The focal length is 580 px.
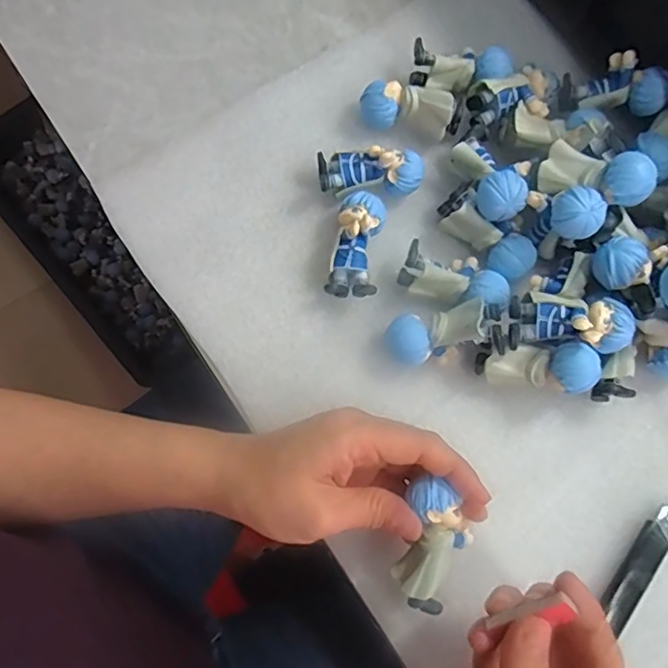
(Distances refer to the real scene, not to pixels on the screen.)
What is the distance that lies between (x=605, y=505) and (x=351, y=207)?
0.220 meters

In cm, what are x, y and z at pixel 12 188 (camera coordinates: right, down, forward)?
(-62.3, -28.2, 112.1)

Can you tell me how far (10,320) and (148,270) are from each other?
1.042m

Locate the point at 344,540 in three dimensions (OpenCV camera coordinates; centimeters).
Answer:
(0.6, 11.2, 31.3)

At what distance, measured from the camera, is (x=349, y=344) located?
340 millimetres

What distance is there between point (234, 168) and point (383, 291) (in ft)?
0.399

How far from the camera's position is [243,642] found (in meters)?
0.505

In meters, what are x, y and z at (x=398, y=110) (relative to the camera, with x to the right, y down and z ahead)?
(0.039, -0.137, 0.353)

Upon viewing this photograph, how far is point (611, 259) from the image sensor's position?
1.003 ft

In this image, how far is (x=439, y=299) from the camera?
33.6 cm

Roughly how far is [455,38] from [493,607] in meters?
0.358

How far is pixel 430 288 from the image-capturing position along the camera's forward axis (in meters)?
0.331

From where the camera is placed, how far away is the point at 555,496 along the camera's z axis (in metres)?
0.322

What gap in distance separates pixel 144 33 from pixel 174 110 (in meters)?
0.062

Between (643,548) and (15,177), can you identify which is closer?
(643,548)

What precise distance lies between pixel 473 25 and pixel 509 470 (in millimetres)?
302

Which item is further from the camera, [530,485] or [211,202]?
[211,202]

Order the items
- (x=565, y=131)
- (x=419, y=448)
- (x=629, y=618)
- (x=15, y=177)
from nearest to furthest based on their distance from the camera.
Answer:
(x=419, y=448) → (x=629, y=618) → (x=565, y=131) → (x=15, y=177)

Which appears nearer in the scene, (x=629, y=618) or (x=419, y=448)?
(x=419, y=448)

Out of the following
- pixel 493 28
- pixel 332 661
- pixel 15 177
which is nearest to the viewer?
pixel 493 28

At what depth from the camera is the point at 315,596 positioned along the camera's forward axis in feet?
1.799

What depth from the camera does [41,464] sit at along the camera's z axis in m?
0.292

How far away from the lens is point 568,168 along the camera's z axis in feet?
1.041
